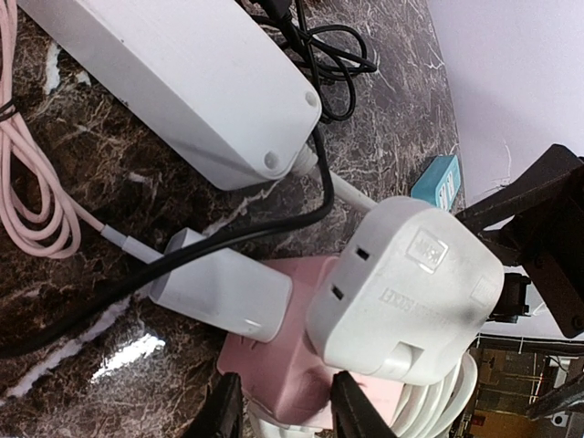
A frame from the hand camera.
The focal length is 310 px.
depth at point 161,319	125 mm.
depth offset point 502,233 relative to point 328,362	50 mm.
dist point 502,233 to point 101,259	183 mm.
